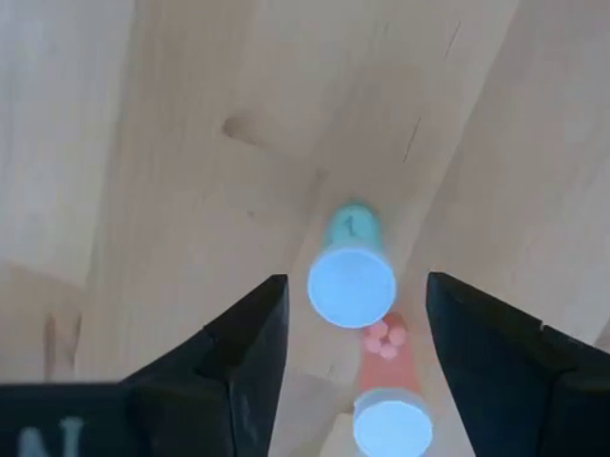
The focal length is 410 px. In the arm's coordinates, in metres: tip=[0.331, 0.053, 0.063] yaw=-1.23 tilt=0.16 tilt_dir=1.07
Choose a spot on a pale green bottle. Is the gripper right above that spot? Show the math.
Pale green bottle: at (351, 274)
Going straight down, the gripper lands at: (360, 277)
Error right in the picture: about -0.003 m
Error up in the picture: about 0.001 m
Picture right, in the arm's axes = (cos(yaw), sin(yaw)) = (cos(-1.23), sin(-1.23)) = (0.334, -0.942)
Picture up, in the arm's axes = (-sin(yaw), cos(yaw)) = (0.942, 0.334)
Move = error right * picture right + error up * picture up = -0.003 * (0.334, -0.942) + 0.001 * (0.942, 0.334) = (0.000, 0.003) m
Goal = tip + move = (0.331, 0.053) + (0.000, 0.003) = (0.331, 0.056) m
Length of the move = sqrt(0.000^2 + 0.003^2) = 0.003 m
Lined up (within 0.02 m)? 0.003 < 0.02, so yes
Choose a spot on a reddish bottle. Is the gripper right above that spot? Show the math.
Reddish bottle: at (386, 380)
Going straight down, the gripper lands at: (360, 277)
Error right in the picture: about 0.010 m
Error up in the picture: about -0.049 m
Picture right, in the arm's axes = (cos(yaw), sin(yaw)) = (cos(-1.23), sin(-1.23)) = (0.334, -0.942)
Picture up, in the arm's axes = (-sin(yaw), cos(yaw)) = (0.942, 0.334)
Move = error right * picture right + error up * picture up = 0.010 * (0.334, -0.942) + (-0.049) * (0.942, 0.334) = (-0.043, -0.026) m
Goal = tip + move = (0.331, 0.053) + (-0.043, -0.026) = (0.288, 0.027) m
Length of the move = sqrt((-0.043)^2 + (-0.026)^2) = 0.050 m
Lined up (within 0.02 m)? 0.050 >= 0.02, so no
